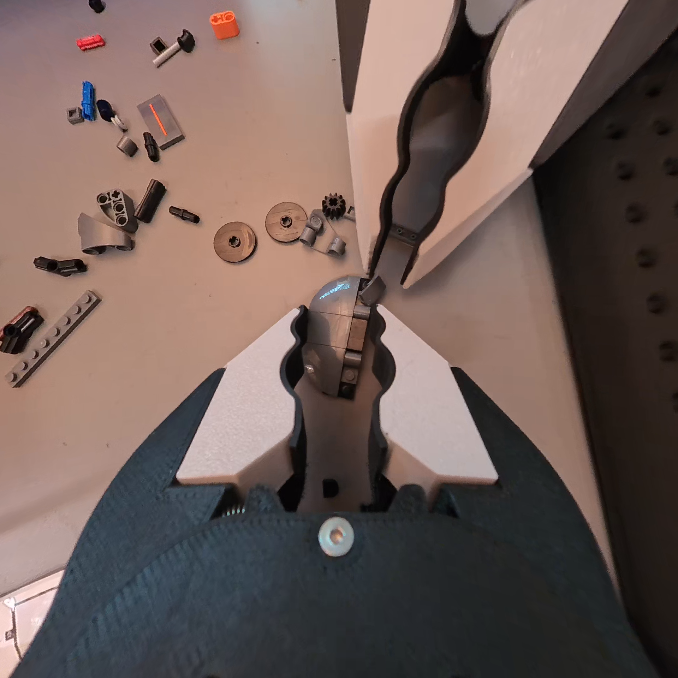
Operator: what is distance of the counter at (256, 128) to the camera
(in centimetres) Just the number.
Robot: 17.1
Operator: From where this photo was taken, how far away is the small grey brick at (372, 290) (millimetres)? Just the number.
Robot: 148
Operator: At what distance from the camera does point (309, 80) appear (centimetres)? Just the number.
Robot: 17.4
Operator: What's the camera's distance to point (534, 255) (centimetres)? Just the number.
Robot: 15.5
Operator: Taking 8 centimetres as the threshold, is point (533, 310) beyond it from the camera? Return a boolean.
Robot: True
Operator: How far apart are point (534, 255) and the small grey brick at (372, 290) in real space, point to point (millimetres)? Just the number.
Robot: 92
